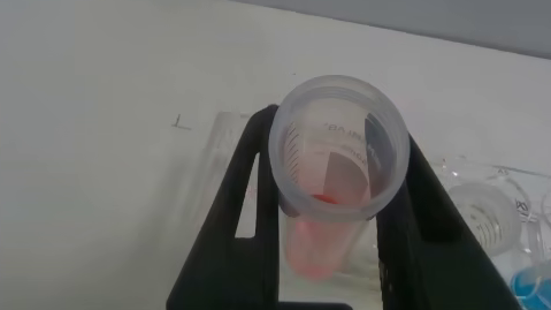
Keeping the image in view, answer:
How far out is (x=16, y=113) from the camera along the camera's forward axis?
0.309 meters

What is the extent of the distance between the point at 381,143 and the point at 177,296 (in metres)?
0.061

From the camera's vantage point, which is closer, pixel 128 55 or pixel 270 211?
pixel 270 211

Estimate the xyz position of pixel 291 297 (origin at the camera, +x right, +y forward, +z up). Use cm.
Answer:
(1.1, 24.4, -9.2)

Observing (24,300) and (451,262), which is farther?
(24,300)

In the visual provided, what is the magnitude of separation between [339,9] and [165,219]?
249mm

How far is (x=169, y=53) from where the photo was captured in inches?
13.38

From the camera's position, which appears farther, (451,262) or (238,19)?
(238,19)

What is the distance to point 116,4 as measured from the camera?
1.210ft

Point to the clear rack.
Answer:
(526, 222)

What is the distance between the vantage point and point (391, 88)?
0.327 m

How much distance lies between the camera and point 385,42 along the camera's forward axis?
1.160ft

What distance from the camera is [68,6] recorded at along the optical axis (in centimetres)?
36.6

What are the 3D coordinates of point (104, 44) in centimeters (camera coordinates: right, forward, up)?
(-15.7, 34.4, 10.1)

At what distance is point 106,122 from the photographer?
30.6cm

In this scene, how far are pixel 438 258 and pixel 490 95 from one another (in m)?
0.312

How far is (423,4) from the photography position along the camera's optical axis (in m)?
0.333
